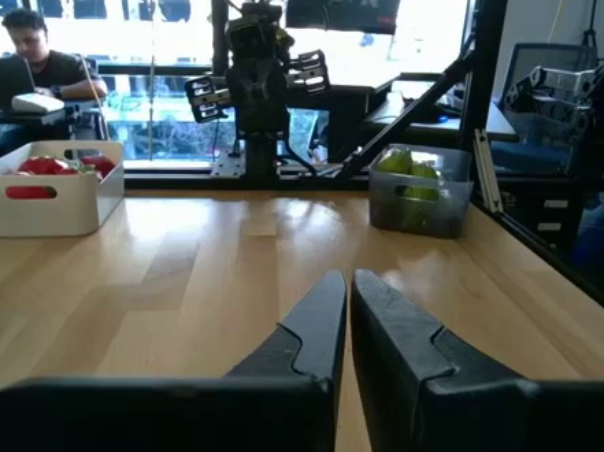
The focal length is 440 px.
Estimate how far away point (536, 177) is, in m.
0.834
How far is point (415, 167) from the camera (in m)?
0.665
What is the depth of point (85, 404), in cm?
3.4
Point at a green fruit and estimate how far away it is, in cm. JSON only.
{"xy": [395, 163], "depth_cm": 65.8}
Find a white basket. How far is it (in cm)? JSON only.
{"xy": [69, 214], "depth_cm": 55.6}
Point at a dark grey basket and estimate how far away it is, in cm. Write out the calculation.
Location: (432, 218)
Endpoints: (370, 185), (469, 196)
Span in the image = sqrt((469 - 370)^2 + (196 - 185)^2) = 100 px
Actual span ≈ 13.0 cm
Distance = focal length * actual span / span in the image = 440 * 13.0 / 100 = 57.2 cm
